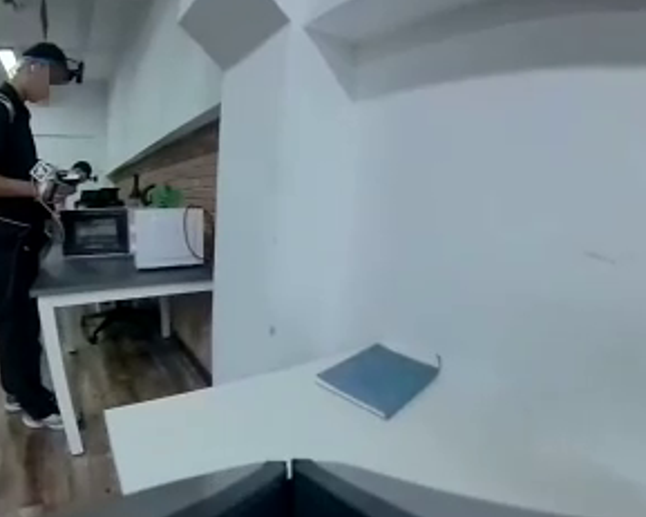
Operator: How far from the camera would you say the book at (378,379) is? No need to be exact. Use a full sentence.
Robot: In this image, the depth of the book at (378,379) is roughly 57 cm.
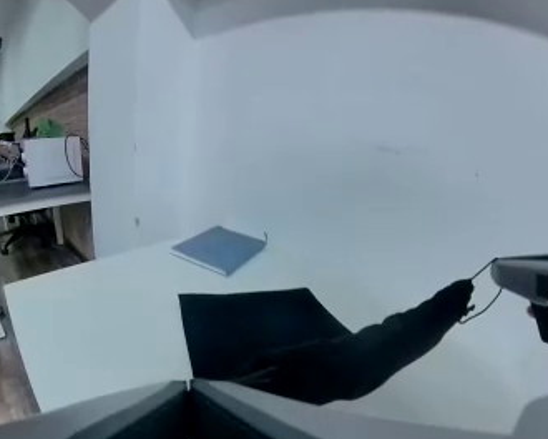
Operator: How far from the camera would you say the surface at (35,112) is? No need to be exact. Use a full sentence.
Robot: In this image, the depth of the surface at (35,112) is roughly 193 cm.
